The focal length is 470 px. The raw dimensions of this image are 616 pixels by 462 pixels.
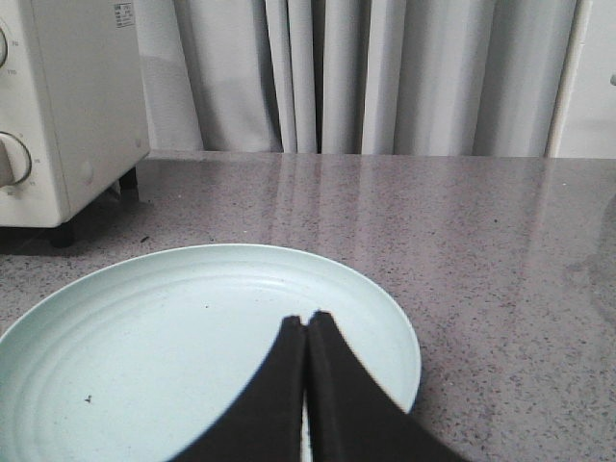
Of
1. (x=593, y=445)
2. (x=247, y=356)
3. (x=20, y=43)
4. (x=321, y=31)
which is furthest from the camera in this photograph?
(x=321, y=31)

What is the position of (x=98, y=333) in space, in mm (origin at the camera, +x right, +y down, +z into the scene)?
(-118, 63, 264)

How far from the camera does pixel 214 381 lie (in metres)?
0.235

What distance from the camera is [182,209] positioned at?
45.6 centimetres

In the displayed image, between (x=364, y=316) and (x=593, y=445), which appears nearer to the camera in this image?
(x=593, y=445)

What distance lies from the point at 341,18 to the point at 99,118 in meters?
0.356

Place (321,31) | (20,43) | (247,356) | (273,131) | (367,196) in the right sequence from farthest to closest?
(273,131), (321,31), (367,196), (20,43), (247,356)

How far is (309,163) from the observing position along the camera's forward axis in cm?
61.5

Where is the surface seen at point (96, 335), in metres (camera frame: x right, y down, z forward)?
(-0.119, 0.063, 0.262)

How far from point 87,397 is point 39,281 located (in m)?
0.137

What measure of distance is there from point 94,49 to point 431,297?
32.4cm

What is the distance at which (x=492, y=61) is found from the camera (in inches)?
26.11

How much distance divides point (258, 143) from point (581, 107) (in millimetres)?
446

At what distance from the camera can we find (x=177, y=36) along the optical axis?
62.5 centimetres

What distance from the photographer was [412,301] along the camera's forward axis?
311 millimetres

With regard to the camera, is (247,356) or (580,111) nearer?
(247,356)

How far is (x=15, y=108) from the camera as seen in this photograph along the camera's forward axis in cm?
30.9

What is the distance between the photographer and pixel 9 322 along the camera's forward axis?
281mm

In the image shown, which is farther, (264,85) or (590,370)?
(264,85)

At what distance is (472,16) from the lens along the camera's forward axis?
2.030 feet

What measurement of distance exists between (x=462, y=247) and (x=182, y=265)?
0.224 metres

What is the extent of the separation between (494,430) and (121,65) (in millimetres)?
411

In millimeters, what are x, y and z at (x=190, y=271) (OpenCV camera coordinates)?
(-80, 34, 311)
